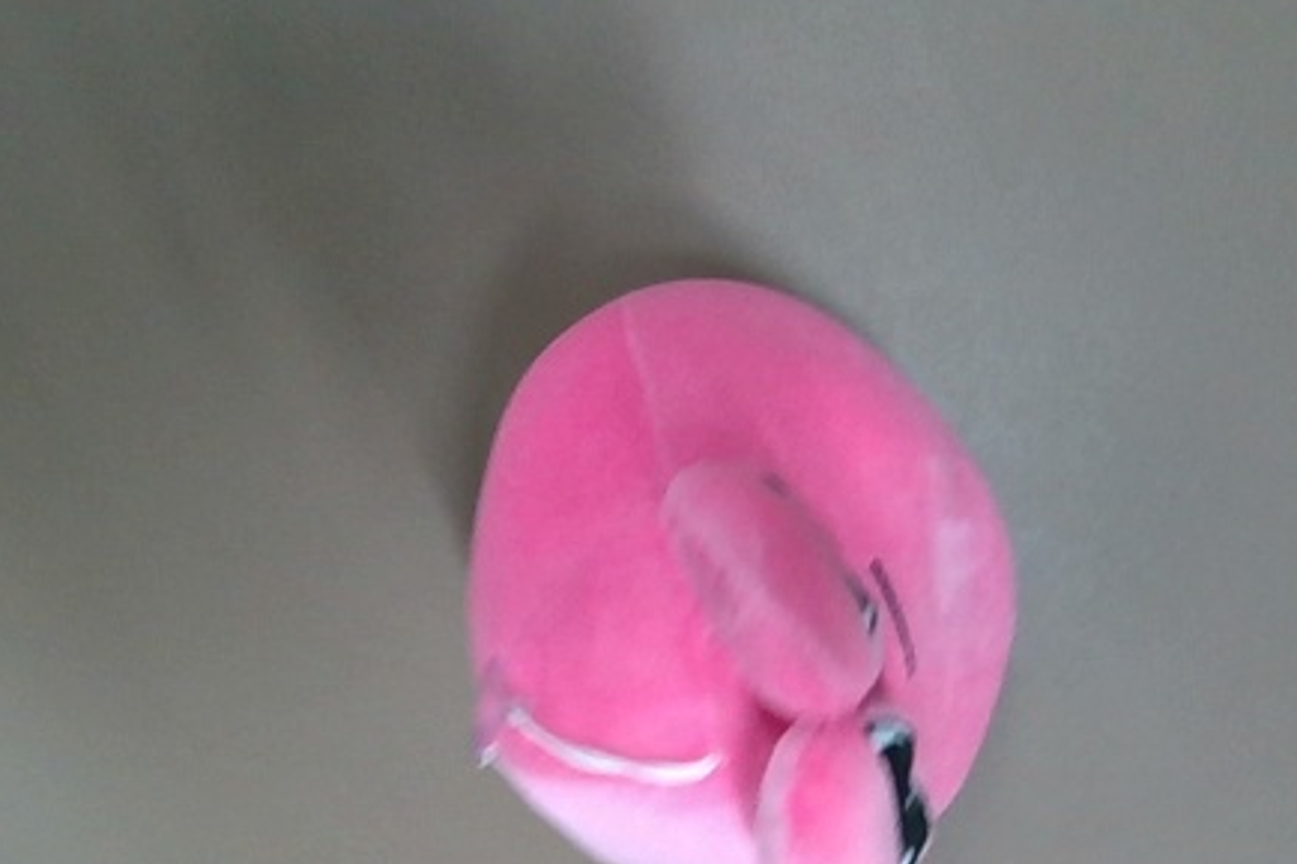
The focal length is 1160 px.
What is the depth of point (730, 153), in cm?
37.4
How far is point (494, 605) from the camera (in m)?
0.302
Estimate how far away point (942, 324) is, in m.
0.388
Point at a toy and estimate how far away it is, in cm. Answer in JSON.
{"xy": [736, 596], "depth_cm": 24.2}
